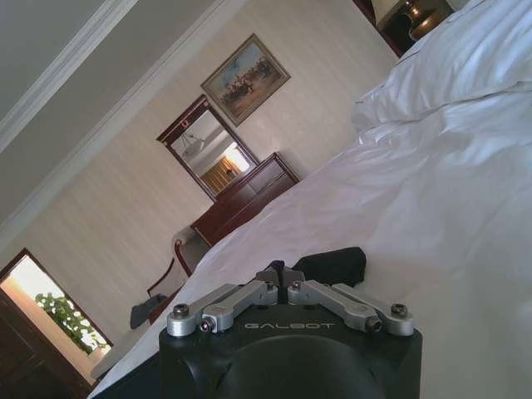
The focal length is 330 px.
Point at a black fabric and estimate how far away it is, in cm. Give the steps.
Position in the image: (141, 311)
Opposite edges: (129, 321), (162, 295)
Size in the image = √((162 − 129)² + (321 − 295)²) = 42 px
Actual size ≈ 47.3 cm
Depth = focal length × actual size ÷ size in the image = 330 × 47.3 ÷ 42 = 371.6 cm
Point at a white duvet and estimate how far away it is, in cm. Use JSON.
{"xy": [429, 193], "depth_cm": 32.6}
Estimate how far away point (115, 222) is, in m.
3.96
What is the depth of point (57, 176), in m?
3.88
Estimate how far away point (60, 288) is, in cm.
420.3
